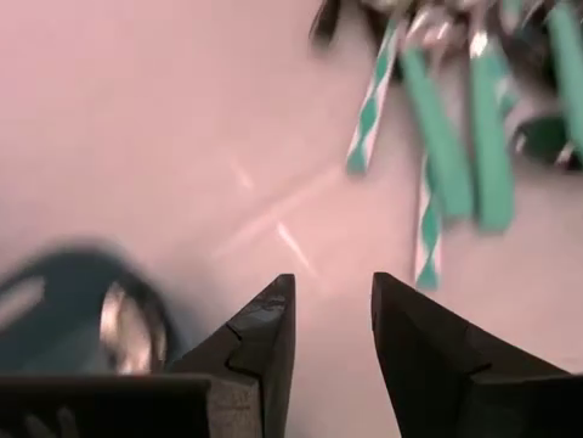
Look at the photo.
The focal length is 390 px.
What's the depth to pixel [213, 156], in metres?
Relative to the camera, pixel [213, 156] sits at a depth of 0.263 m.
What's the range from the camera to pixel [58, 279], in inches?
The range from the camera to pixel [58, 279] is 7.4 in.
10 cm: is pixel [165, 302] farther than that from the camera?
yes
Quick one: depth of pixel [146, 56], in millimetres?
In camera coordinates, pixel [146, 56] has a depth of 287 mm.
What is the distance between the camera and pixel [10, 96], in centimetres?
The depth of pixel [10, 96] is 29.1 cm.
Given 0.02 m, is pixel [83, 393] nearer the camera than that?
no
